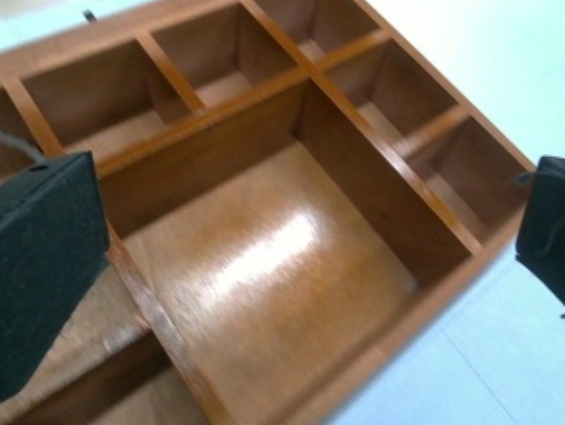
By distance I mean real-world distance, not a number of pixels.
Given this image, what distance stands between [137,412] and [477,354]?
0.17 m

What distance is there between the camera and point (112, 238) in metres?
0.16

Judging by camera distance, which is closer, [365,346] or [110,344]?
[110,344]

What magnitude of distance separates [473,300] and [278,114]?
14.8 cm

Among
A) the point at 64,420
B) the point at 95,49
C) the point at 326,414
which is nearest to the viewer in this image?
the point at 326,414

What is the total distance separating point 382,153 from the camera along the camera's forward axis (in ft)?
0.66

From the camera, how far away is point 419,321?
0.547ft

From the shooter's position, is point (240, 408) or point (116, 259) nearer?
point (116, 259)

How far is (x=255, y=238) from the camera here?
0.22m

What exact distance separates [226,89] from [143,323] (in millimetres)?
164

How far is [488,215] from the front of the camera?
24.7 centimetres

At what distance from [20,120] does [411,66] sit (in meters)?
0.21

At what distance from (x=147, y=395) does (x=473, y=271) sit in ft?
0.50

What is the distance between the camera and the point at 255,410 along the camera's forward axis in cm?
18.7

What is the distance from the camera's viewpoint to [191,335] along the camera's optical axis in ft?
0.64

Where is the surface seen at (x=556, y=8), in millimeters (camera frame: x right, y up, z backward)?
(247, 184, -371)

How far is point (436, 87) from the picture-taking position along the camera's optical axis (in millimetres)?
232

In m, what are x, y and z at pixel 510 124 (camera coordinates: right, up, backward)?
(0.163, 0.063, -0.297)

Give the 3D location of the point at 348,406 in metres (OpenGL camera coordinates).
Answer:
(0.031, -0.091, -0.196)

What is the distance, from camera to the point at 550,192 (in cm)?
7.7

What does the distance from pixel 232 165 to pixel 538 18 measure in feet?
1.04

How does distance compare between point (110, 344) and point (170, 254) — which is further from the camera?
point (170, 254)

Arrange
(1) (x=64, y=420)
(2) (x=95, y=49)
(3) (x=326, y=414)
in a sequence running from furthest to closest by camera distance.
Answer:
(2) (x=95, y=49)
(1) (x=64, y=420)
(3) (x=326, y=414)
